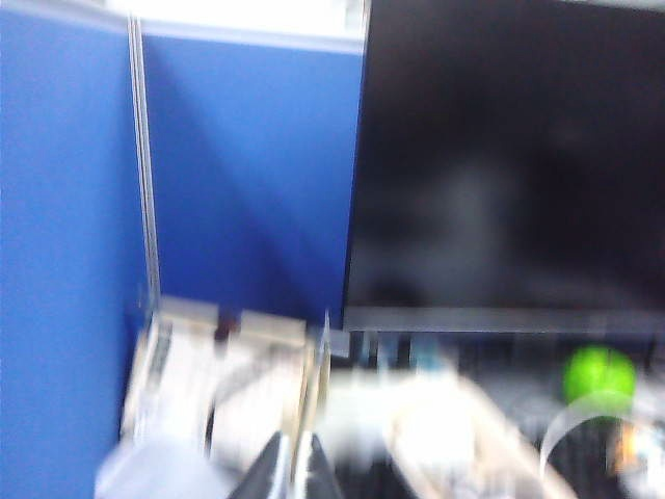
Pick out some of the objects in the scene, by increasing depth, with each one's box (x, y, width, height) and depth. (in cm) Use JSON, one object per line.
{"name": "blue partition panel", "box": [1, 10, 144, 489], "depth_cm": 37.5}
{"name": "black monitor", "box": [344, 0, 321, 334], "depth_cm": 48.5}
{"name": "green ball", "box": [563, 346, 73, 67], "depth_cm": 56.9}
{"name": "blue partition panel", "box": [144, 36, 218, 286], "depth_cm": 57.8}

